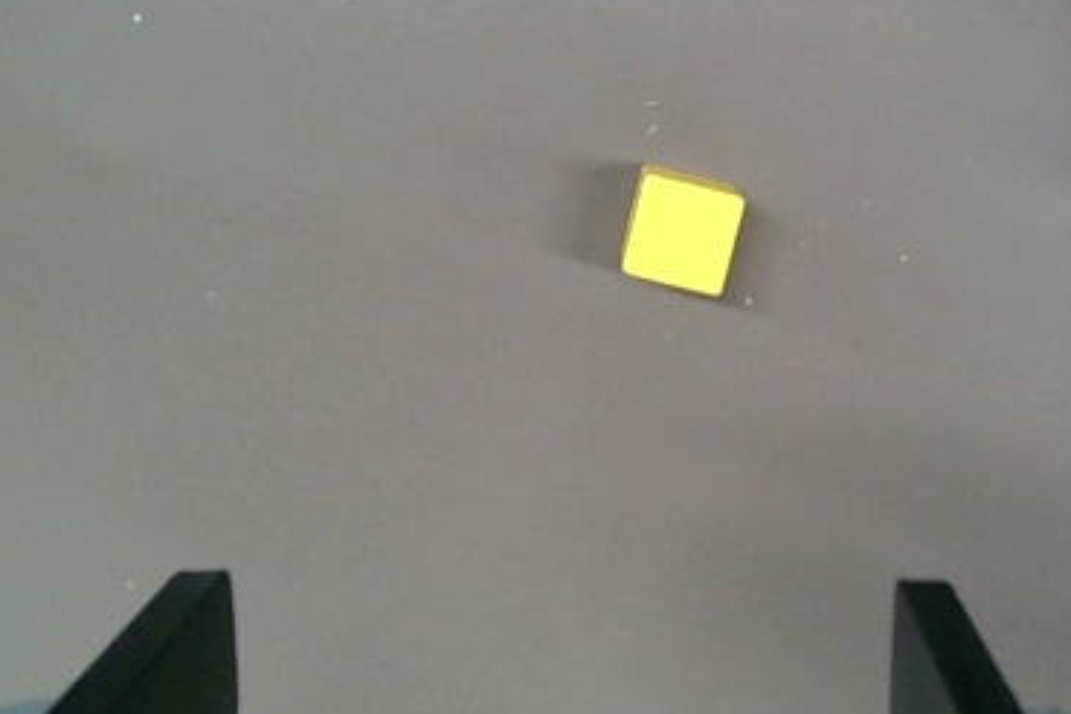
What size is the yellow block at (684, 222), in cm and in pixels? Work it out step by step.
True span ≈ 5.3 cm
Edge pixels: (669, 285), (696, 178)
Apparent span = √((696 - 669)² + (285 - 178)²) = 110 px
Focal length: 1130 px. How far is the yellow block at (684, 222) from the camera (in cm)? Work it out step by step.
Depth = focal length × true span / apparent span = 1130 × 5.3 / 110 = 54.4 cm
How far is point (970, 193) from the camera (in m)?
0.58
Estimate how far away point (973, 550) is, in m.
0.61
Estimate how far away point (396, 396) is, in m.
0.59
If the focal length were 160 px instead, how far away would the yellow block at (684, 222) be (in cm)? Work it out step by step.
Depth = focal length × true span / apparent span = 160 × 5.3 / 110 = 7.7 cm
